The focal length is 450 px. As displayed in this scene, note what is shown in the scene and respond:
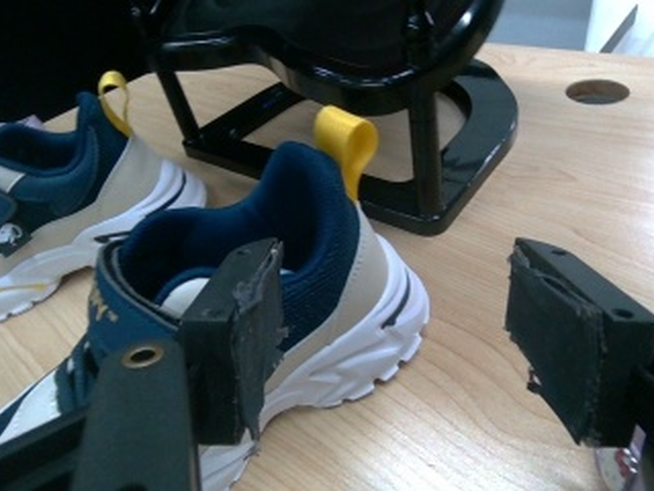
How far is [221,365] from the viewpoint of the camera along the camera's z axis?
72 mm

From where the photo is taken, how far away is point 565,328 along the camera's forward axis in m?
0.076

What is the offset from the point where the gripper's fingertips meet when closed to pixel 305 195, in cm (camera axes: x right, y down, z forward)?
(-2.5, -2.6, 6.8)

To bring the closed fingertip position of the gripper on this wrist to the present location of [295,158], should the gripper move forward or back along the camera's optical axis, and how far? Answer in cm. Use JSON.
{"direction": "forward", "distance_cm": 6.7}

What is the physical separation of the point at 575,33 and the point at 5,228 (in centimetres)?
172.9

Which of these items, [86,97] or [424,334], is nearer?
[424,334]

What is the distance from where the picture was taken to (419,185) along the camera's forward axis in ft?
0.856

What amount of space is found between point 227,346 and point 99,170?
0.248 m

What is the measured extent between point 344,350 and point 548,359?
115mm

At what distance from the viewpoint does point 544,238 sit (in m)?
0.256

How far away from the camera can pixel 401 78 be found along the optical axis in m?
0.215

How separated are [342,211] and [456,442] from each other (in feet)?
0.354

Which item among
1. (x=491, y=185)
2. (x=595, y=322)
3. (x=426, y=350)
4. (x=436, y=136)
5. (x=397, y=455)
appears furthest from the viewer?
(x=491, y=185)

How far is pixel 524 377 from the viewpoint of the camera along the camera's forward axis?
0.644 ft

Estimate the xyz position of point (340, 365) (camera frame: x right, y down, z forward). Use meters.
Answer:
(0.006, 0.051, 0.191)

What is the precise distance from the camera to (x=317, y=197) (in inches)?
6.73

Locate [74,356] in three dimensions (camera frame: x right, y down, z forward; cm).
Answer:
(-9.5, 4.2, 17.5)

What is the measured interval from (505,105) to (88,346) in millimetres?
331

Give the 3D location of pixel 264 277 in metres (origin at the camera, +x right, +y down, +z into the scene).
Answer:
(-0.012, 0.006, 0.088)

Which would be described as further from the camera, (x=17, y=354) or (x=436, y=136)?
(x=17, y=354)

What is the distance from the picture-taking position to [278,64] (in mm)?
264

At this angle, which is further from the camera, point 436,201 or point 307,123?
point 307,123

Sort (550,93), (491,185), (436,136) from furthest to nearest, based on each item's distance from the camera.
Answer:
1. (550,93)
2. (491,185)
3. (436,136)

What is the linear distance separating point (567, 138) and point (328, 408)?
267 mm

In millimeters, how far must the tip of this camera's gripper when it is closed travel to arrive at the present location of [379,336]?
92

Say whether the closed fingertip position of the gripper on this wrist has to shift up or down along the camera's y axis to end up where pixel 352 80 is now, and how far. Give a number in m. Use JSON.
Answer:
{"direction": "up", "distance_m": 0.090}

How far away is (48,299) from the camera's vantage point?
1.012ft
